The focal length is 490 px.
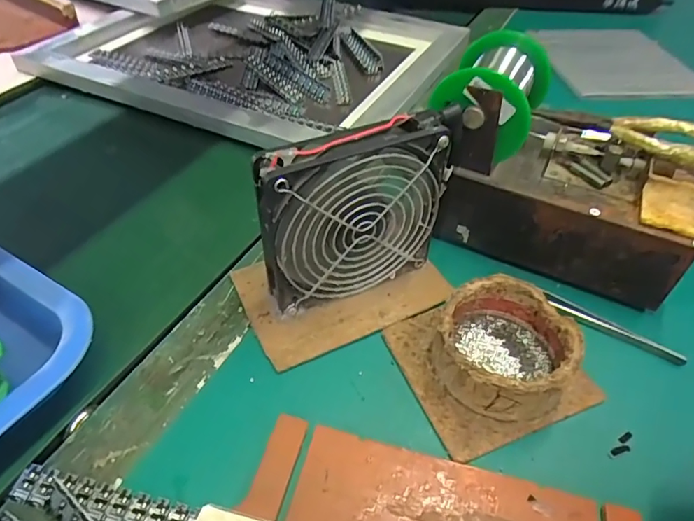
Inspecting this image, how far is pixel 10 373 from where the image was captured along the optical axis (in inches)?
12.59

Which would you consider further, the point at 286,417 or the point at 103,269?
the point at 103,269

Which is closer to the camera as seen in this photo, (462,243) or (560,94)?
(462,243)

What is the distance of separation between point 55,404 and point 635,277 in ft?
1.29

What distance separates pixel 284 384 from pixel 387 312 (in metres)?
0.09

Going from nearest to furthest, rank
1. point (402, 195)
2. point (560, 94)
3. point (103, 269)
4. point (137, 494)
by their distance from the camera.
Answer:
point (137, 494), point (402, 195), point (103, 269), point (560, 94)

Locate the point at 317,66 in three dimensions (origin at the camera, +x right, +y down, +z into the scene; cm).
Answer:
(-3.8, -24.7, 61.9)

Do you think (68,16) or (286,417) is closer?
(286,417)

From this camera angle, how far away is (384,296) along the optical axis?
35.6 centimetres

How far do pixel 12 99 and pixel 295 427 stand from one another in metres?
0.55

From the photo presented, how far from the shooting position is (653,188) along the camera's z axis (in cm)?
33.6

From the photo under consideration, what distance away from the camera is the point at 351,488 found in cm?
26.0

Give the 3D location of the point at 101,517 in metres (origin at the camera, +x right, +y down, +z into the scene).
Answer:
(-0.127, 0.132, 0.250)

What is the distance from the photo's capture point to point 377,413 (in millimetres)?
295

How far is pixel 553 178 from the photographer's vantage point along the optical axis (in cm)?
35.1

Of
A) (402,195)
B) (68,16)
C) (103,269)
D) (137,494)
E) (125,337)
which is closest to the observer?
(137,494)

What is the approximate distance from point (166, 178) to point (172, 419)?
10.21 inches

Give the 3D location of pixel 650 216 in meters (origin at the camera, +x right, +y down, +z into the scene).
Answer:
(0.200, -0.029, 0.320)

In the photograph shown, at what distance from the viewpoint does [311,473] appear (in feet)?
0.87

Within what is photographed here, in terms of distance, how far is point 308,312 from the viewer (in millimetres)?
343

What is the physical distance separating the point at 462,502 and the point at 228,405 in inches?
5.71

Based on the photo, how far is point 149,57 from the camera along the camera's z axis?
627 mm

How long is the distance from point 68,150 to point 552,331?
19.14 inches
